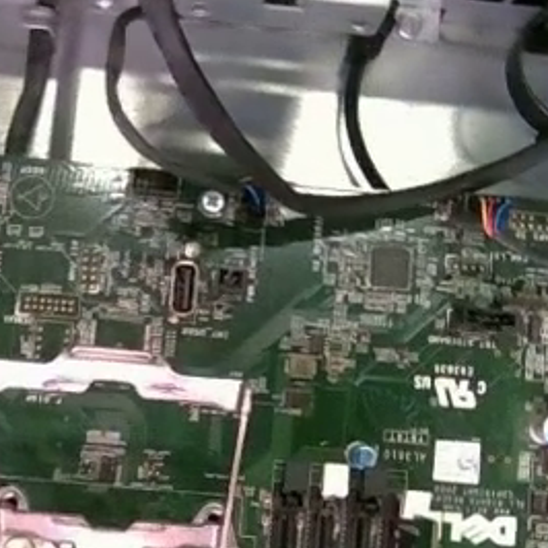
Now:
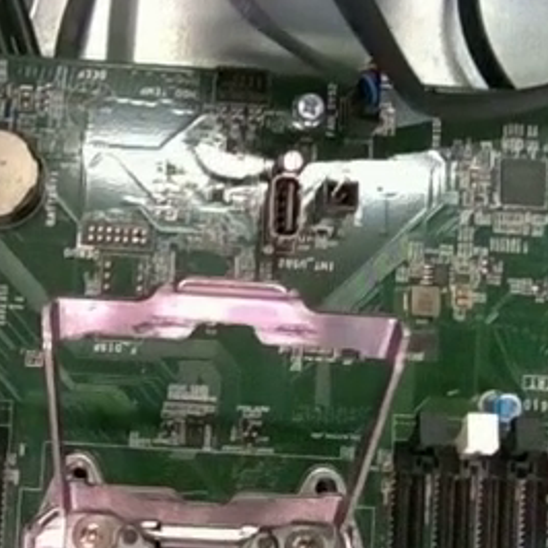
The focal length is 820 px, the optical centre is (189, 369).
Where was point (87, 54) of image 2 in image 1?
[33, 147]
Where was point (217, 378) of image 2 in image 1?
[127, 426]
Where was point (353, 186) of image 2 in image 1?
[242, 271]
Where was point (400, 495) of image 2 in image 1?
[275, 527]
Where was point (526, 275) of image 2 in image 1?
[389, 345]
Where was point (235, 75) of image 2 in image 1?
[150, 174]
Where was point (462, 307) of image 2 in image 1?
[335, 371]
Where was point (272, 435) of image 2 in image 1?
[172, 474]
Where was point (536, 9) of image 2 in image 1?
[416, 116]
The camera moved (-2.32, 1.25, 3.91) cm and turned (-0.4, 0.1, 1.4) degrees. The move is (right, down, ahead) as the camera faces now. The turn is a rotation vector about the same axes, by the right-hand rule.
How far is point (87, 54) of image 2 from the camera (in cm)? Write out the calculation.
Match in image 1: (33, 147)
Lens distortion: small
Corrected for the turn = (33, 147) rotated by (0.4, -0.1, -1.4) degrees = (26, 145)
Disparity in y = 145 - 54 = 91 px
Pixels from centre = 145 - 369 = -224 px
Depth = (focal length · move down - pixels from centre · move ahead) / disparity = (820 · 1.25 - (-224) · 3.91) / 91 = (1025 - (-875.84)) / 91 = 1900.84 / 91 = 20.9 cm
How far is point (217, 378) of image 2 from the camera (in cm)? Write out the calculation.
Match in image 1: (127, 426)
Lens distortion: small
Corrected for the turn = (127, 426) rotated by (0.4, -0.1, -1.4) degrees = (127, 422)
Disparity in x = 127 - 217 = -90 px
Pixels from centre = 127 - 189 = -62 px
Depth = (focal length · move right - pixels from centre · move ahead) / disparity = (820 · (-2.32) - (-62) · 3.91) / (-90) = (-1902.4 - (-242.42)) / (-90) = -1659.98 / (-90) = 18.4 cm
